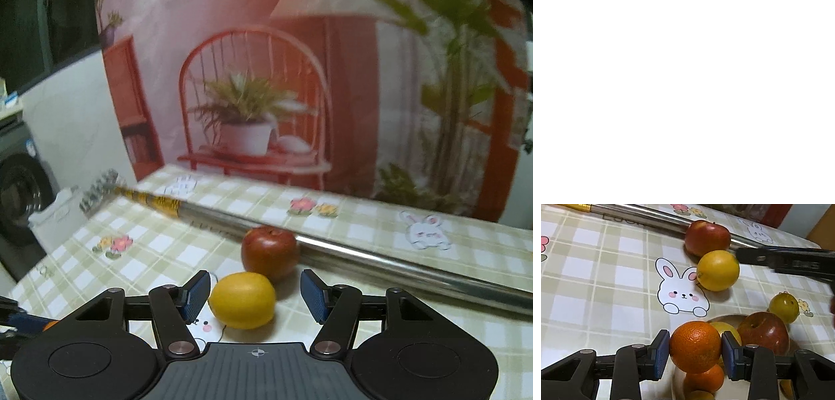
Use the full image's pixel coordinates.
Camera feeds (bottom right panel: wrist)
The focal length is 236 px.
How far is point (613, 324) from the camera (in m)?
0.231
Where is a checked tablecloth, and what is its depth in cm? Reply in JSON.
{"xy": [573, 282], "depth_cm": 24.2}
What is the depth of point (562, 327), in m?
0.202
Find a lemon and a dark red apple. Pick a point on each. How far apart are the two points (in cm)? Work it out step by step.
Lemon: at (718, 271), depth ≈ 29.9 cm
Dark red apple: at (763, 332), depth ≈ 22.9 cm
Gap in the image plane ≈ 7.7 cm
Depth gap = 29.9 - 22.9 = 7.0 cm
Total distance = sqrt(gap in the image plane^2 + depth gap^2) = sqrt(7.7^2 + 7.0^2) = 10.4 cm
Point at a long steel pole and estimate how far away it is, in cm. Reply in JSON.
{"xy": [623, 209], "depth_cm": 34.4}
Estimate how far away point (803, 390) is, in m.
0.068
